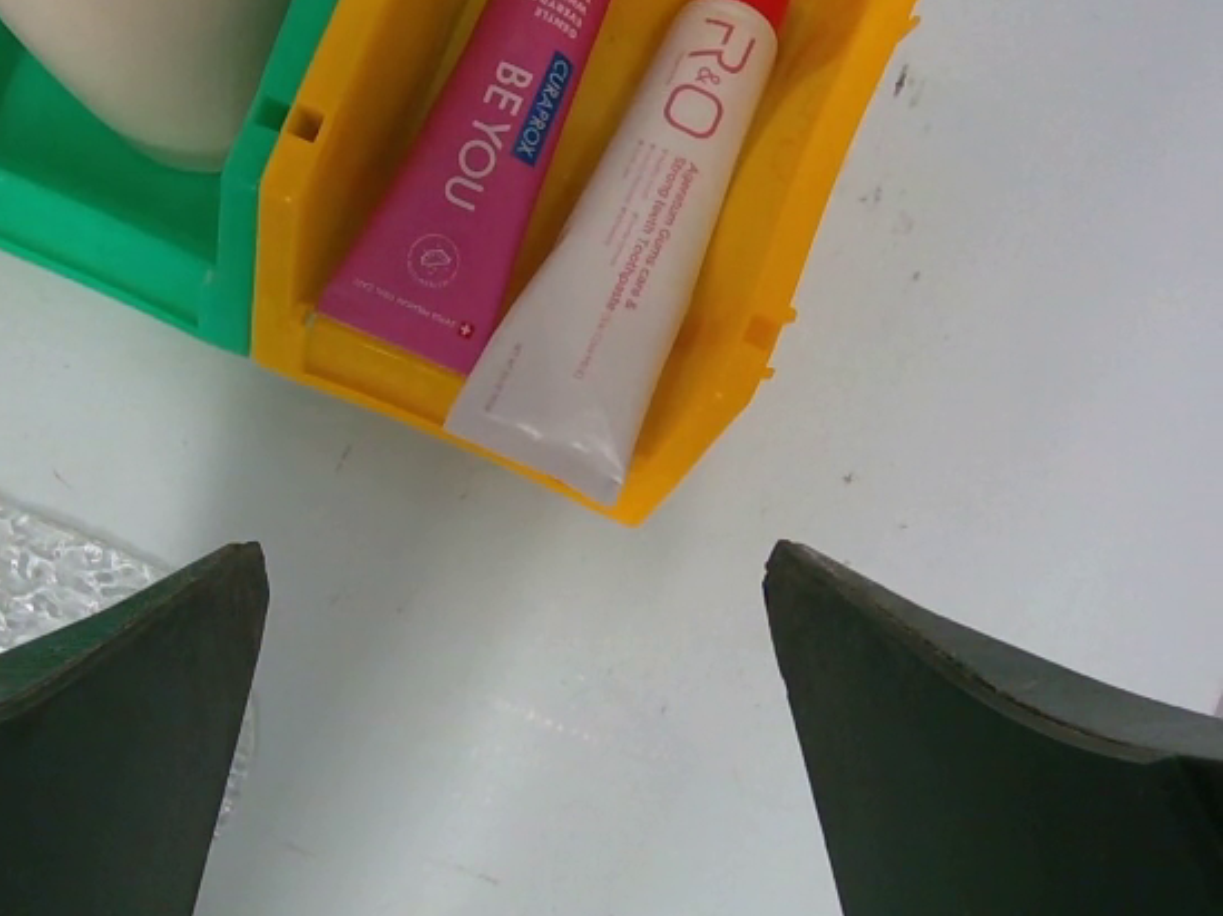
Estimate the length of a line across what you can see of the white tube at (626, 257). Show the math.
True span ~ 14.0 cm
Edge pixels: (528, 467), (745, 3)
Span in the image = sqrt((745 - 528)**2 + (467 - 3)**2) = 512 px
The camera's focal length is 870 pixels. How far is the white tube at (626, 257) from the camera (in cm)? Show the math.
Depth = focal length * true span / span in the image = 870 * 14.0 / 512 = 23.8 cm
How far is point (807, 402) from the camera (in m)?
0.28
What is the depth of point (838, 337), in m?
0.28
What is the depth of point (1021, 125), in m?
0.28
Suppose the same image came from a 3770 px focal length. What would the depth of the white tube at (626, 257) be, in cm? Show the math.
Depth = focal length * true span / span in the image = 3770 * 14.0 / 512 = 103.1 cm
